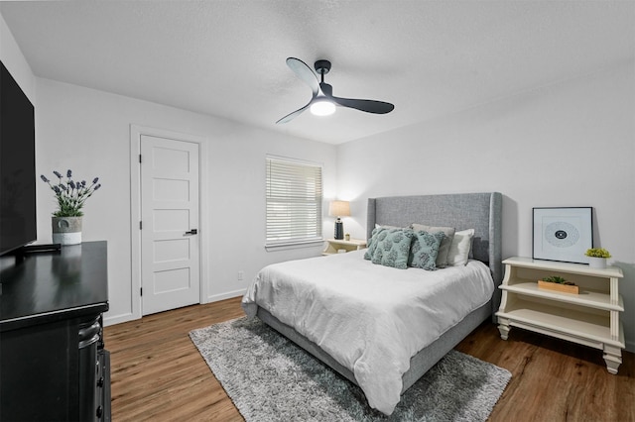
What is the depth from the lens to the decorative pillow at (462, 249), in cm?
281.9
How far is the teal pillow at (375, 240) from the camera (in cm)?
310.5
